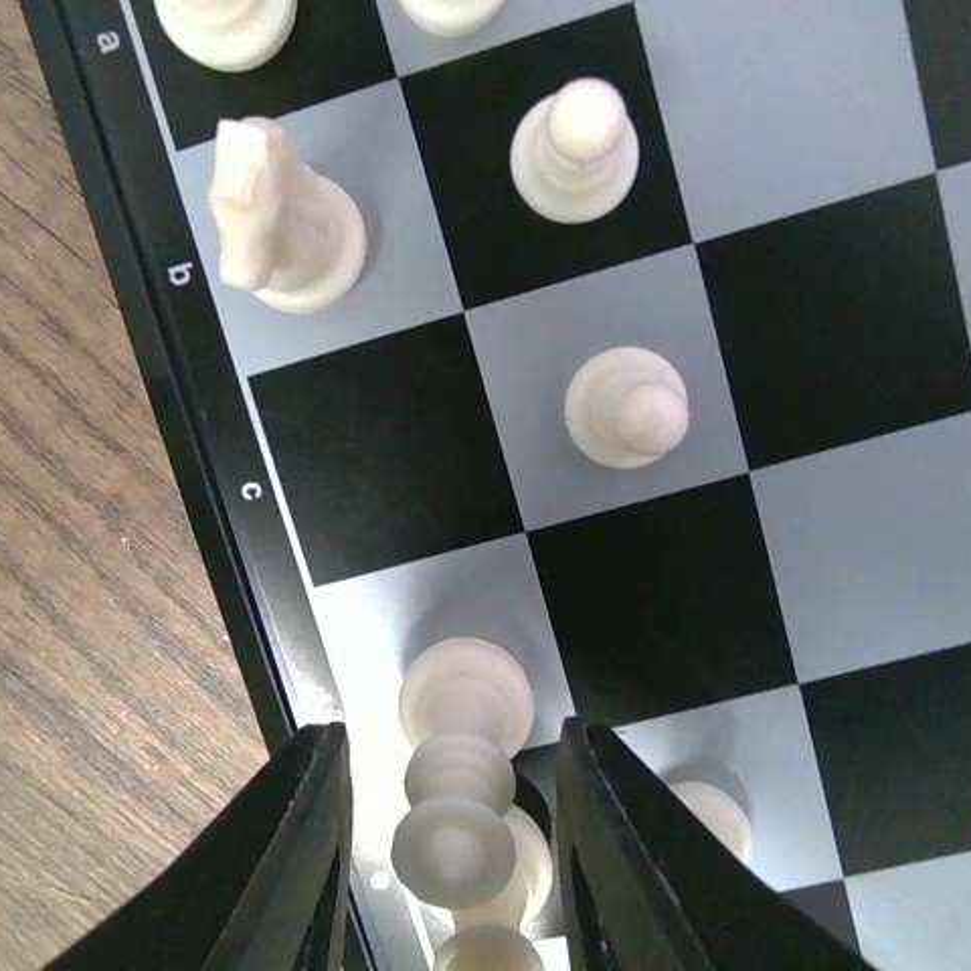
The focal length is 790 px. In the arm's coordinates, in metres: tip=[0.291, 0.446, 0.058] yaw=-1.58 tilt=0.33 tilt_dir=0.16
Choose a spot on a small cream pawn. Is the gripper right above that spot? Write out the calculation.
Small cream pawn: pixel (575, 150)
Spot straight below the gripper: (452, 770)
Error right in the image ≈ 0.012 m
Error up in the image ≈ 0.071 m
Image right, in the arm's axes = (cos(yaw), sin(yaw)) = (cos(-1.58), sin(-1.58)) = (-0.009, -1.000)
Image up, in the arm's axes = (-sin(yaw), cos(yaw)) = (1.000, -0.009)
Move = error right × image right + error up × image up = 0.012 × (-0.009, -1.000) + 0.071 × (1.000, -0.009) = (0.071, -0.013) m
Goal = tip + move = (0.291, 0.446) + (0.071, -0.013) = (0.362, 0.433) m
Length of the move = √(0.071² + (-0.013)²) = 0.072 m
Lined up (within 0.02 m)? 0.072 ≥ 0.02, so no
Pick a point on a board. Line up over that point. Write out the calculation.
Board: pixel (822, 611)
Spot straight below the gripper: (452, 770)
Error right in the image ≈ 0.051 m
Error up in the image ≈ 0.015 m
Image right, in the arm's axes = (cos(yaw), sin(yaw)) = (cos(-1.58), sin(-1.58)) = (-0.009, -1.000)
Image up, in the arm's axes = (-sin(yaw), cos(yaw)) = (1.000, -0.009)
Move = error right × image right + error up × image up = 0.051 × (-0.009, -1.000) + 0.015 × (1.000, -0.009) = (0.015, -0.051) m
Goal = tip + move = (0.291, 0.446) + (0.015, -0.051) = (0.306, 0.395) m
Length of the move = √(0.015² + (-0.051)²) = 0.053 m
Lined up to begin with (within 0.02 m)? 0.053 ≥ 0.02, so no
